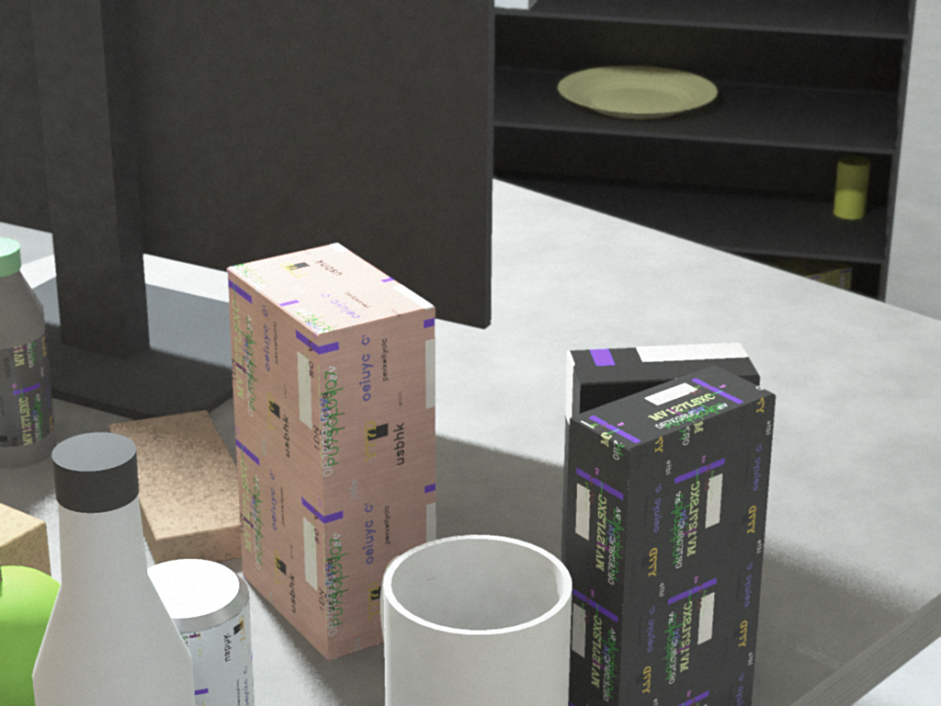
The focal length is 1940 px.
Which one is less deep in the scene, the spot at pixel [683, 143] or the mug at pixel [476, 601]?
mug at pixel [476, 601]
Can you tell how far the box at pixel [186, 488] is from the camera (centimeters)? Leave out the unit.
110.6
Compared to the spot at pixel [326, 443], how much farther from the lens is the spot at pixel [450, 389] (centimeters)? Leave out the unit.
33.9
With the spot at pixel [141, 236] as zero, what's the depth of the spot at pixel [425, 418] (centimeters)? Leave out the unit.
-31.2
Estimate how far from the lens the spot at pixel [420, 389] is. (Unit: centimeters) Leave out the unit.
95.3
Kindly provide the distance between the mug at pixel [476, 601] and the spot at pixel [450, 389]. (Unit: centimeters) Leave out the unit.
38.9
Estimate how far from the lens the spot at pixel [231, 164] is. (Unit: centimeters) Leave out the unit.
121.8
